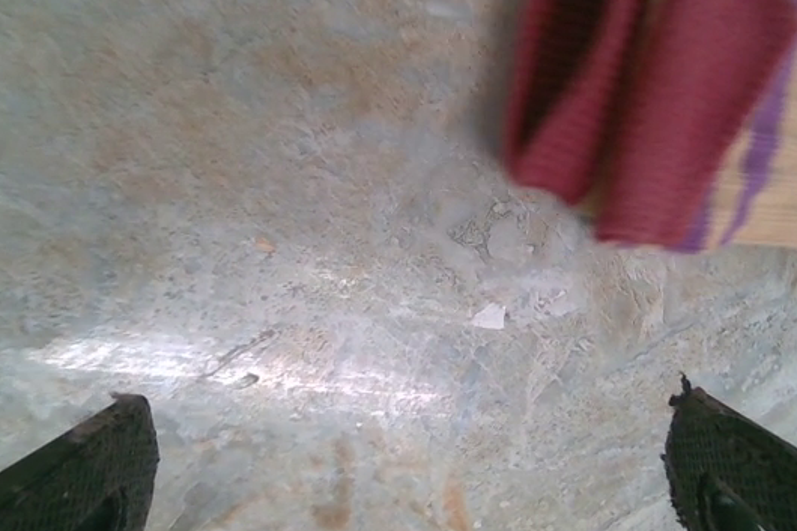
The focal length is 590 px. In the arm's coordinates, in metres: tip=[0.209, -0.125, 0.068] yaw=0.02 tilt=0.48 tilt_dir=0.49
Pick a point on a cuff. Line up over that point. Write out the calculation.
Cuff: at (647, 84)
Where the gripper would land: (308, 294)
Error right in the image: about 0.081 m
Error up in the image: about 0.050 m
Image right, in the arm's axes = (cos(yaw), sin(yaw)) = (cos(0.02), sin(0.02)) = (1.000, 0.020)
Image up, in the arm's axes = (-sin(yaw), cos(yaw)) = (-0.020, 1.000)
Move = error right * image right + error up * image up = 0.081 * (1.000, 0.020) + 0.050 * (-0.020, 1.000) = (0.080, 0.052) m
New position = tip + move = (0.209, -0.125) + (0.080, 0.052) = (0.289, -0.073) m
Length of the move = sqrt(0.080^2 + 0.052^2) = 0.095 m
Lined up before the move (within 0.02 m)? 0.095 >= 0.02, so no
